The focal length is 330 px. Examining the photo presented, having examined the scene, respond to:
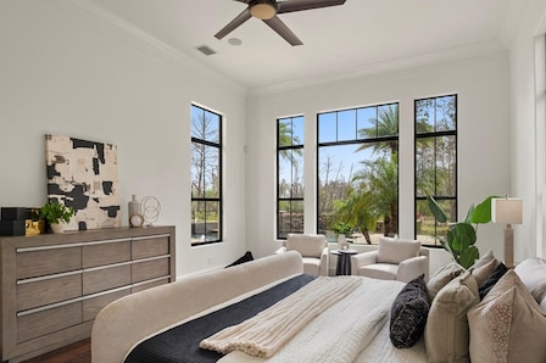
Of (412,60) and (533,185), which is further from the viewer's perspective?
(412,60)

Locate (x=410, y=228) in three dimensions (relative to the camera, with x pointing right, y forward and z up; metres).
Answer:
(2.10, 4.87, -0.72)

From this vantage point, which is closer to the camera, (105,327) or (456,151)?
(105,327)

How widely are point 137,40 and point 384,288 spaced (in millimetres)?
4143

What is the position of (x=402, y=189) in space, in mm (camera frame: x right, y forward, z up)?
(2014, 4960, -132)

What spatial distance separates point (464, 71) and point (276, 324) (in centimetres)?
466

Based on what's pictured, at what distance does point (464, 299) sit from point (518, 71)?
12.2 feet

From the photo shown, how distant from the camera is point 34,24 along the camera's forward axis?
3.45 m

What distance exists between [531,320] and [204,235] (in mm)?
4885

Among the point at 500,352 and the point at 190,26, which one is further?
the point at 190,26

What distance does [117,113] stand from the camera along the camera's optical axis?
4186 mm

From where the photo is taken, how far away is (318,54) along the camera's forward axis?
4.87 m

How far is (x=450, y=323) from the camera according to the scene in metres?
1.34

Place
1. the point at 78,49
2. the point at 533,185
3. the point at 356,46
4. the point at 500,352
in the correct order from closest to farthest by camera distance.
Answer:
1. the point at 500,352
2. the point at 533,185
3. the point at 78,49
4. the point at 356,46

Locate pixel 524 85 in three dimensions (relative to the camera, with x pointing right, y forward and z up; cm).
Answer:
(278, 353, 105)

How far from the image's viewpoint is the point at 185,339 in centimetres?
155

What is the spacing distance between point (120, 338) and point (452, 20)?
14.9ft

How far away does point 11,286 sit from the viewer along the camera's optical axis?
263 centimetres

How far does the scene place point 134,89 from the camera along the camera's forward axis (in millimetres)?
4411

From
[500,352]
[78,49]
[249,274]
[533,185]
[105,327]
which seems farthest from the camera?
[78,49]

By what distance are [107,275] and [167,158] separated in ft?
6.40

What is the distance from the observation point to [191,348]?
1.46m

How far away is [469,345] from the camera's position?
127 cm
